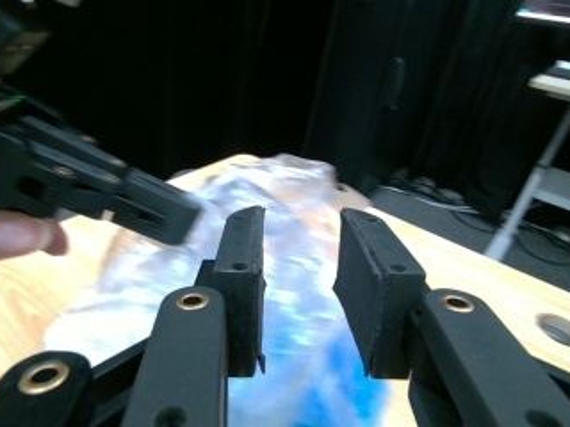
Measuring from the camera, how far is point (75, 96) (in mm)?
1114

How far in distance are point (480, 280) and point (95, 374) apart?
20.72 inches

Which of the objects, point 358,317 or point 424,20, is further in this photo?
point 424,20

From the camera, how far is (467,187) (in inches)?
81.39

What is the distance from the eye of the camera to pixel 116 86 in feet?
3.969

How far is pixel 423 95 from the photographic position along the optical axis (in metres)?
1.942

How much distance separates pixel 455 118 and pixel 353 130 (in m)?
0.777

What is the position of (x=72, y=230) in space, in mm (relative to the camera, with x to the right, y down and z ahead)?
(-271, 22, 480)

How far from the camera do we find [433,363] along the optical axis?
0.221ft

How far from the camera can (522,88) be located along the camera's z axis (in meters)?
1.775

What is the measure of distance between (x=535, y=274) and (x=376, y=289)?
1858 mm

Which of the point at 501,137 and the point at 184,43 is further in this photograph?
the point at 501,137

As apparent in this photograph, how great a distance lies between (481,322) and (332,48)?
1571 millimetres

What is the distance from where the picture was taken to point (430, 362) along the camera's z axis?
0.226ft

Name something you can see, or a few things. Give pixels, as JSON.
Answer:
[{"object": "bag", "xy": [293, 203]}]

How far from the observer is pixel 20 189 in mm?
135

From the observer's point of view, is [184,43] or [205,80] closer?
[184,43]

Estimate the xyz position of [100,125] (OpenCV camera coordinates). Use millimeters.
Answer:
(-597, -285, 1224)
